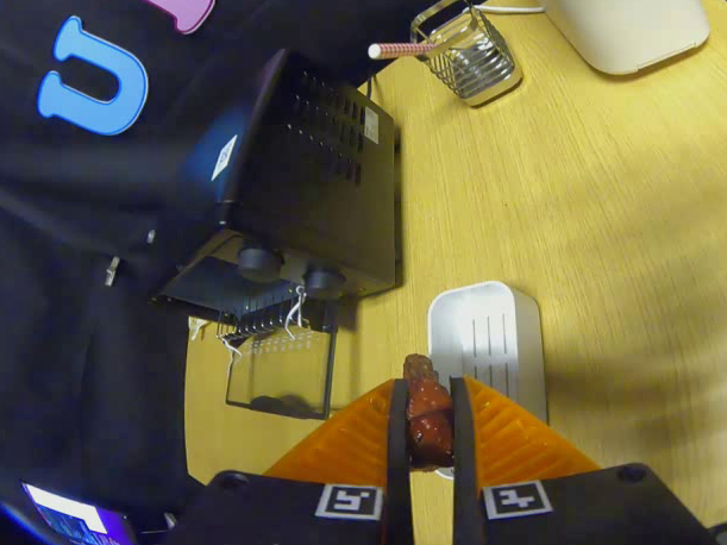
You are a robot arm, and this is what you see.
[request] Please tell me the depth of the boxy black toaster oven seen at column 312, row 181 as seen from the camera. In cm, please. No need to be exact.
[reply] 32 centimetres
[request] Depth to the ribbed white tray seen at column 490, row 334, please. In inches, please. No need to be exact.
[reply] 10 inches
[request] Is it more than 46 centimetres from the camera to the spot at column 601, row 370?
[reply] nope
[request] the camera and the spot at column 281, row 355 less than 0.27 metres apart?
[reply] nope
